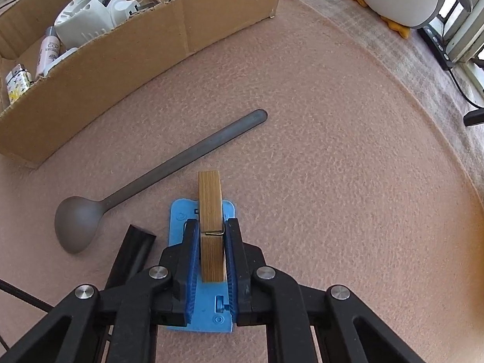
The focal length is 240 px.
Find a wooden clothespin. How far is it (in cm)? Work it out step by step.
Pixel: (211, 212)
Opposite edges: (209, 171), (213, 282)
Span in the image = √((213 - 209)² + (282 - 171)²) = 111 px
Real span ≈ 5.9 cm
Distance = focal length × real span / span in the image = 240 × 5.9 / 111 = 12.8 cm
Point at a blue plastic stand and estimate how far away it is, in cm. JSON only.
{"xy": [211, 316], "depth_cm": 11.1}
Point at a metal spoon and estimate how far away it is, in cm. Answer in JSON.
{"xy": [77, 219], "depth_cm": 13.0}
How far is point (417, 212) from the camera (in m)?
0.127
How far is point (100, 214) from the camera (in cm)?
13.4
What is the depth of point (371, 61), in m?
0.169
